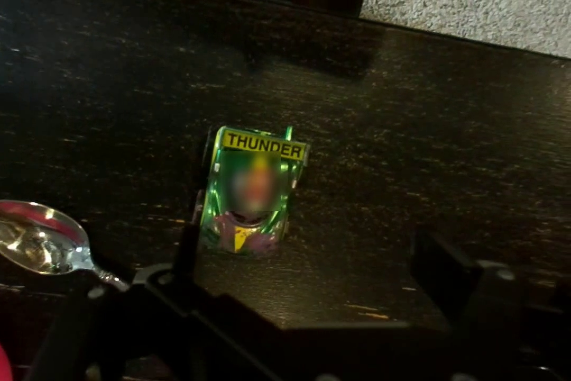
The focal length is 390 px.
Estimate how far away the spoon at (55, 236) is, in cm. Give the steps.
Physical size ≈ 4.1 cm
Edges: (41, 273), (65, 214)
Apparent size = √((65 − 41)² + (273 − 214)²) = 64 px
Distance from the camera = focal length × physical size / apparent size = 390 × 4.1 / 64 = 25.0 cm
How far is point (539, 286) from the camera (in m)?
0.28
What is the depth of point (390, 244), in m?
0.27
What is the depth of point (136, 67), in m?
0.25
